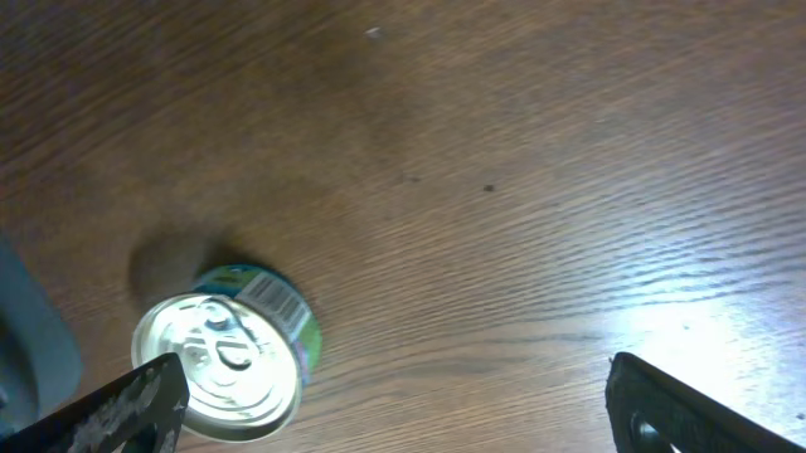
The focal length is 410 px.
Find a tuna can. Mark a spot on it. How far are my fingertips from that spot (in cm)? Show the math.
Where the fingertips would meet: pixel (398, 375), depth ≈ 9.5 cm
Tuna can: pixel (239, 326), depth ≈ 16.8 cm
Ahead = object depth − fingertip depth = 16.8 − 9.5 = 7.3 cm
Right of the fingertips ≈ -6.6 cm
Down from the fingertips ≈ 0.7 cm
Straight-line distance = √(ahead² + right² + down²) = √(7.3² + (-6.6)² + 0.7²) = 9.9 cm
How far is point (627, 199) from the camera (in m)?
0.165
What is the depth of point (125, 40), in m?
0.171
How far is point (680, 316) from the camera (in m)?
0.176
